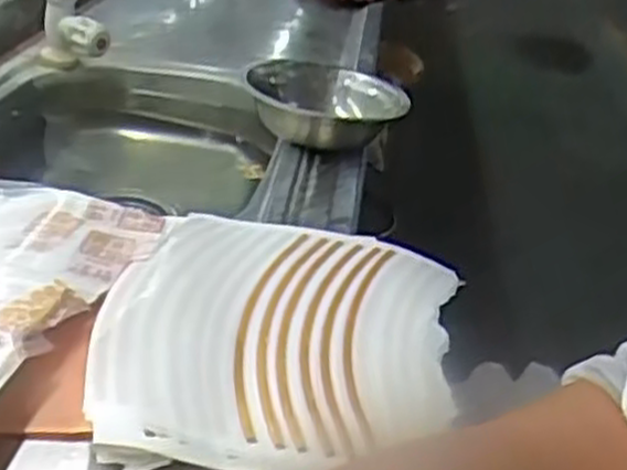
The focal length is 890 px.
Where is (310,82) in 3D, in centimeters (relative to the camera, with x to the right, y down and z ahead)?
(-0.3, -15.6, 91.0)

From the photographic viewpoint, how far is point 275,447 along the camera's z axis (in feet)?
1.492

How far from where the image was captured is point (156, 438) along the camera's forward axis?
17.15 inches

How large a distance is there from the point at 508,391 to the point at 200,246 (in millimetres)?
615

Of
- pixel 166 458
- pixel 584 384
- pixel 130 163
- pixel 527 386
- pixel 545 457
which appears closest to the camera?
pixel 545 457

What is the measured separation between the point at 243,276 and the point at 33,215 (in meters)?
0.163

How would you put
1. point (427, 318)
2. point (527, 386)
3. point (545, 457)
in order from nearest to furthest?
point (545, 457) < point (427, 318) < point (527, 386)

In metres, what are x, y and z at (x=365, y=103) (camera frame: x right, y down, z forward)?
(0.051, -0.129, 0.870)

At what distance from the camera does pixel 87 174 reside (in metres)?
1.006

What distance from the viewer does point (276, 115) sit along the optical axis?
2.790ft

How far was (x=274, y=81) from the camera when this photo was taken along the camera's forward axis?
2.853 feet

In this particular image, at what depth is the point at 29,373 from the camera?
1.546 ft

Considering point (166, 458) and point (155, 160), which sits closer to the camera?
point (166, 458)

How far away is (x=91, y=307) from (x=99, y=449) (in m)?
0.130

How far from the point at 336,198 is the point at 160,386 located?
313 millimetres

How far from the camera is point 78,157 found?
0.998 metres

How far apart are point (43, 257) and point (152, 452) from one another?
0.193 meters

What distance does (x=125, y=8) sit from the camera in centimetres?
131.6

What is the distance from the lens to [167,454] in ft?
1.422

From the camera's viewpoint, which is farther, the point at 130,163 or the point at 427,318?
the point at 130,163

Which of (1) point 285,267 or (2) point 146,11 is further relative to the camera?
(2) point 146,11

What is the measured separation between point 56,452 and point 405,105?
527mm

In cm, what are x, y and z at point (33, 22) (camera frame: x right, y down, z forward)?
(-39.2, -29.8, 124.3)
